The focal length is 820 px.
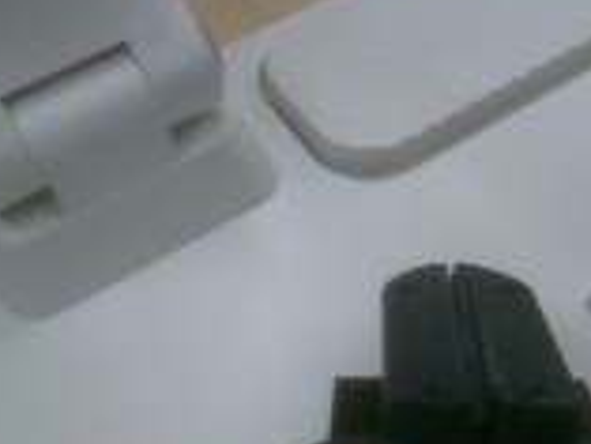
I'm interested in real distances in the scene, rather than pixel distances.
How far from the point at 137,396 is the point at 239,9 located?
10.9 cm

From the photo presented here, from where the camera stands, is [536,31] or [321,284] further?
[536,31]

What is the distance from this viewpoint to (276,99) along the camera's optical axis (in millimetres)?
147

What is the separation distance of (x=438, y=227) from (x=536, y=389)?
2.27 inches

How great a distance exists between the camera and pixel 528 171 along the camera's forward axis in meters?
0.132

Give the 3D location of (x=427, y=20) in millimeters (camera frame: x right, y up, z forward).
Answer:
(24, 37, 151)

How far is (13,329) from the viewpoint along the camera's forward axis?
0.416ft

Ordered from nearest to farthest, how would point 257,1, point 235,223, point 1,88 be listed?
point 1,88
point 235,223
point 257,1

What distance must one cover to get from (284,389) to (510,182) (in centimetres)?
5.0

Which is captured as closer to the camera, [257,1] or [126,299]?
[126,299]

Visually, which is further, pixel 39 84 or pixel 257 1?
pixel 257 1

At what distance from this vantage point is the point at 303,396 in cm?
11.3

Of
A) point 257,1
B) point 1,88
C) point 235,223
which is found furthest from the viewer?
point 257,1

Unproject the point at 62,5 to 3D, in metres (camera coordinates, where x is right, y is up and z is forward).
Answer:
(-0.029, 0.027, 0.109)

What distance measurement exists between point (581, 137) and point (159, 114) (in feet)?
0.226

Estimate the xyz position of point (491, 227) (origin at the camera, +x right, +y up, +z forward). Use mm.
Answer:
(31, -1, 127)

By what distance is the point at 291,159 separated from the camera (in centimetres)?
14.0

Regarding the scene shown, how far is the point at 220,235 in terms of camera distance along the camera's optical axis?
132 mm

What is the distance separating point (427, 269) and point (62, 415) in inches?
2.17

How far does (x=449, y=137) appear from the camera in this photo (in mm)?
138

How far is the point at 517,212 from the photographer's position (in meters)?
0.128

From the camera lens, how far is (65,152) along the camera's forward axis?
114 mm
